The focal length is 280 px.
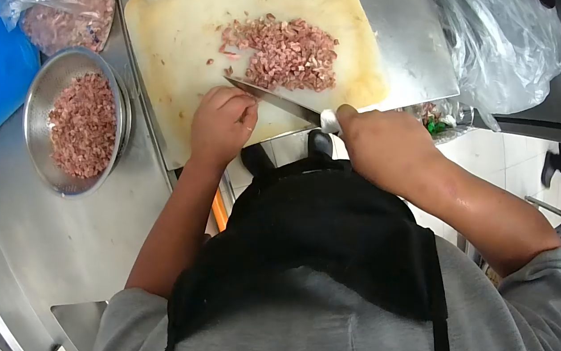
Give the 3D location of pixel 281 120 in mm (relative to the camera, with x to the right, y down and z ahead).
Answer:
(2, -86, 427)

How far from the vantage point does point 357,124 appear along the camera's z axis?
0.270 m

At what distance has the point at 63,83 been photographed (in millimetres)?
371

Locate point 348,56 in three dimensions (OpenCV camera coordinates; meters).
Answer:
(0.112, -0.194, 0.408)

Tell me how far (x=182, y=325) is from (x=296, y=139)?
3.645 ft

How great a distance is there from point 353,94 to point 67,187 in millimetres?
514

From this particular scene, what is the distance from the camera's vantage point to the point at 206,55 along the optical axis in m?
0.398

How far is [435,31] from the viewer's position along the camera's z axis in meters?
0.430

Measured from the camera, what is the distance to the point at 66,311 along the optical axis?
1.793 ft

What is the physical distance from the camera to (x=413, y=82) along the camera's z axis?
451 millimetres

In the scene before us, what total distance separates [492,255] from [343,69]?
34.1 cm

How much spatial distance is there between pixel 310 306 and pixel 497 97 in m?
0.622

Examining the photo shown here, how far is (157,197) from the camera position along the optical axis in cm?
49.9

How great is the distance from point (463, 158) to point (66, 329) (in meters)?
2.021

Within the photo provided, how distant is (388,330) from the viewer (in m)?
0.159

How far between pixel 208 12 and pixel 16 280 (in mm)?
892

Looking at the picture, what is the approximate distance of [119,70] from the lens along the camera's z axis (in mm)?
424

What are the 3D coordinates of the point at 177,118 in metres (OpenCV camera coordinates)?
(-0.165, -0.094, 0.416)

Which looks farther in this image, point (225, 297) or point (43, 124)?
point (43, 124)

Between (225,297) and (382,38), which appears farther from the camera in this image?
(382,38)
